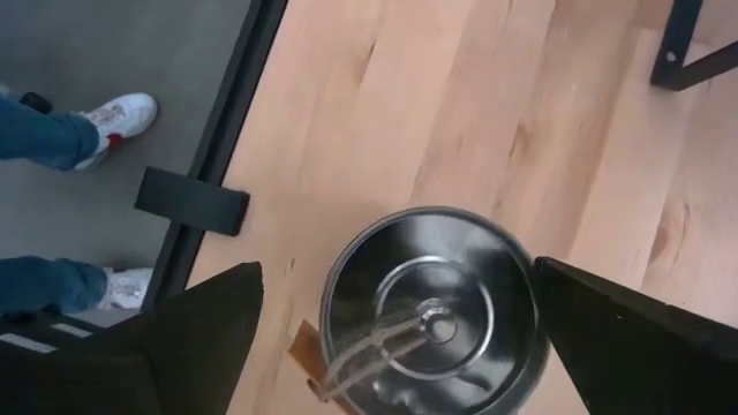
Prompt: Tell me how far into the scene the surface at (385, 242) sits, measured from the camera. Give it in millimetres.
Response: The camera is 104 millimetres from the surface at (385, 242).

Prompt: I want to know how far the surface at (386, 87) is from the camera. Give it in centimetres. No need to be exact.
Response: I'd say 22 centimetres.

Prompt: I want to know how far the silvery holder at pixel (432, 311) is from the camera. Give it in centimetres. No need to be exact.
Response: It's about 10 centimetres away.

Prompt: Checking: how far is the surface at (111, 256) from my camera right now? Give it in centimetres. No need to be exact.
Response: Around 103 centimetres.

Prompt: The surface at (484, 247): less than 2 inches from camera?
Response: no

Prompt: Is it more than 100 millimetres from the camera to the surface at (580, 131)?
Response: yes

